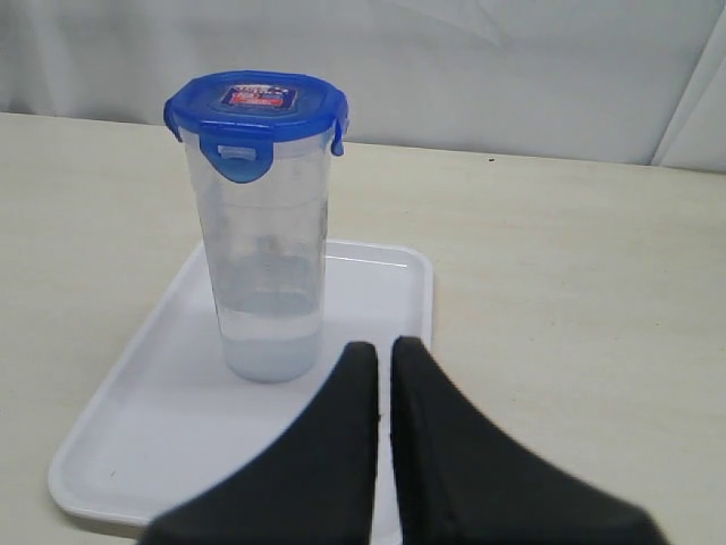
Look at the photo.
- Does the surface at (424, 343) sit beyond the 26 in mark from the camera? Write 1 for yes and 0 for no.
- 0
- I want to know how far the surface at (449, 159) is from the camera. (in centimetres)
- 70.4 cm
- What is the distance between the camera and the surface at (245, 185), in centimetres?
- 27.9 cm
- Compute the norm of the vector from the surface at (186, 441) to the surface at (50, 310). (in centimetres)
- 17.1 cm
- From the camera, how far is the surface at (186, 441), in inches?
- 13.2 in
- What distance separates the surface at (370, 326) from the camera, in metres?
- 0.430 m
